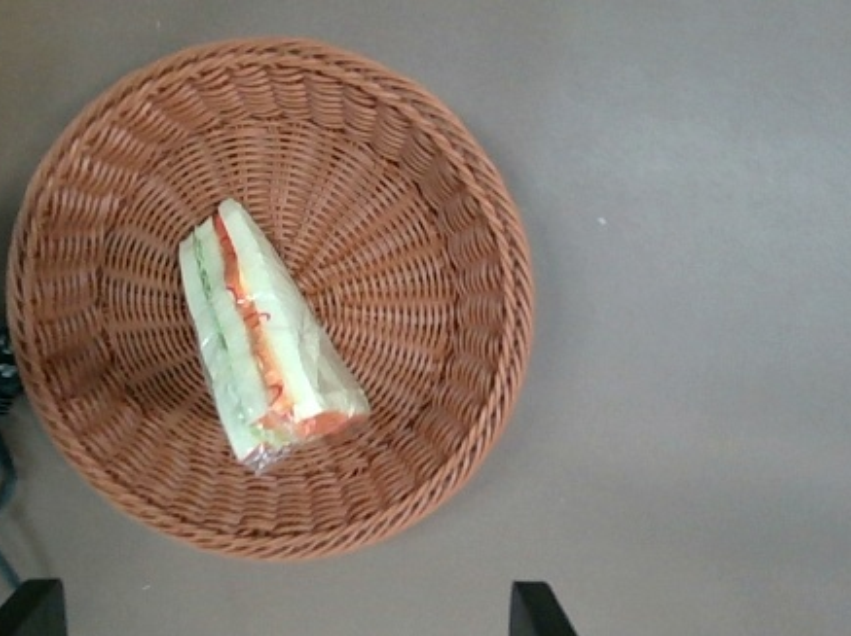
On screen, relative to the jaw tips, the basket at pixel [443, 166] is higher.
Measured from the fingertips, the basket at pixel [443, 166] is 288 mm away.
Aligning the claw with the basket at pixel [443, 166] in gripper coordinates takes 63 mm right and 109 mm up.
